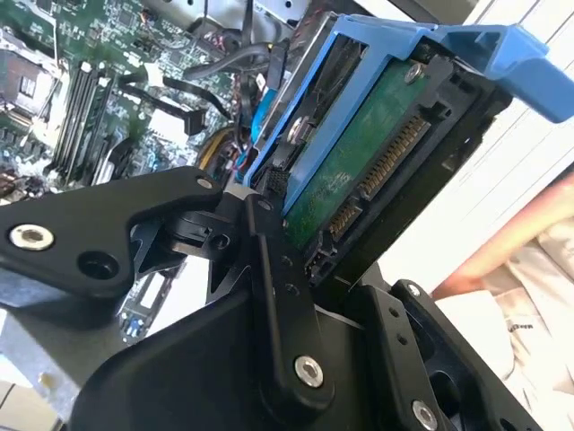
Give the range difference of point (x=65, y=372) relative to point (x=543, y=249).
-65.1cm
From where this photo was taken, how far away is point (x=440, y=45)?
9.1cm
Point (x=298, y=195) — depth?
12.7cm
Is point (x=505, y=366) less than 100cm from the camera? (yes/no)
yes
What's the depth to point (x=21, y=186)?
44.4cm
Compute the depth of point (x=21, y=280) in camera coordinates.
5.8cm
